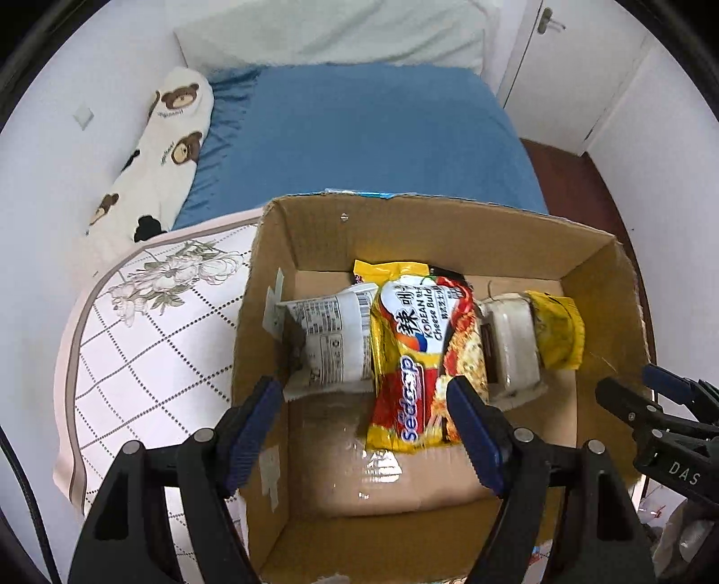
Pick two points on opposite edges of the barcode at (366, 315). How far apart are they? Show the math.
Real span ~ 2.9 cm
Endpoints: (363, 292), (368, 329)
Apparent span = sqrt((368 - 363)**2 + (329 - 292)**2) = 37 px
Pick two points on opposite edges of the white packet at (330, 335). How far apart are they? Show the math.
Real span ~ 7.3 cm
Endpoints: (328, 296), (334, 391)
Apparent span = sqrt((334 - 328)**2 + (391 - 296)**2) = 95 px
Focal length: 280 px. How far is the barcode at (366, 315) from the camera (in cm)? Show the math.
Depth = focal length * real span / apparent span = 280 * 2.9 / 37 = 21.9 cm
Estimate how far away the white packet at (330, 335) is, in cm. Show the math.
Depth = focal length * real span / apparent span = 280 * 7.3 / 95 = 21.5 cm
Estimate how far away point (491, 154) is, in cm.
73.9
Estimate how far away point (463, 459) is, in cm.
21.6
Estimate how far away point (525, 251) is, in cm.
23.1
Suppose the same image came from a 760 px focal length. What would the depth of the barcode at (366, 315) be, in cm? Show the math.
Depth = focal length * real span / apparent span = 760 * 2.9 / 37 = 59.6 cm
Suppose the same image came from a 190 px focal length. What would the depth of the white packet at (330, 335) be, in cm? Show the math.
Depth = focal length * real span / apparent span = 190 * 7.3 / 95 = 14.6 cm
